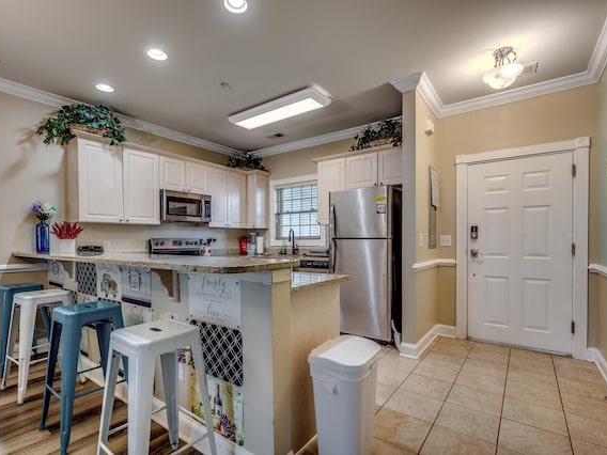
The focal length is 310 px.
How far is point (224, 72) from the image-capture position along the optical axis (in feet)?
9.31

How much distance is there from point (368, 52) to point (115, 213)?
312 centimetres

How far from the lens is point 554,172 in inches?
124

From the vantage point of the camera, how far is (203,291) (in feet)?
5.57

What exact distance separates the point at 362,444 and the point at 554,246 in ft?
9.49

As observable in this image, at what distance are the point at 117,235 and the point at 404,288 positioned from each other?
3403 millimetres

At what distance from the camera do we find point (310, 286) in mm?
1724

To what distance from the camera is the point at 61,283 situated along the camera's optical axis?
291cm

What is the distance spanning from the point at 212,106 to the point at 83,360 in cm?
282

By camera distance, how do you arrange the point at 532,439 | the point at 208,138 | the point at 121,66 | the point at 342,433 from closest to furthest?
the point at 342,433
the point at 532,439
the point at 121,66
the point at 208,138

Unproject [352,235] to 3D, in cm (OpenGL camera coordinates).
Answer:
(55, -9, -353)

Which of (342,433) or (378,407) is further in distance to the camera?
(378,407)

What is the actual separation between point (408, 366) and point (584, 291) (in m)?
1.84

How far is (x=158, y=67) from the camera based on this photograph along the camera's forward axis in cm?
274

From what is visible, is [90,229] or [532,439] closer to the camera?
[532,439]

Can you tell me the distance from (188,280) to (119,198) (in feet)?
7.78

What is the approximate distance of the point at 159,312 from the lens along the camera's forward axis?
196 cm

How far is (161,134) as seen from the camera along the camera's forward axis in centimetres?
425

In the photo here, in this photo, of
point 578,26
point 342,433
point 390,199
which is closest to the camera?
point 342,433

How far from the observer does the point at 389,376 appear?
8.64ft

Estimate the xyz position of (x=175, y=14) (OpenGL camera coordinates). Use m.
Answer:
(-0.87, 1.45, -2.09)

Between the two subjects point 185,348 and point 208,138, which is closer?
point 185,348

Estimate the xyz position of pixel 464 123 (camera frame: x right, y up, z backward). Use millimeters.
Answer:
(1845, 1197, -3591)
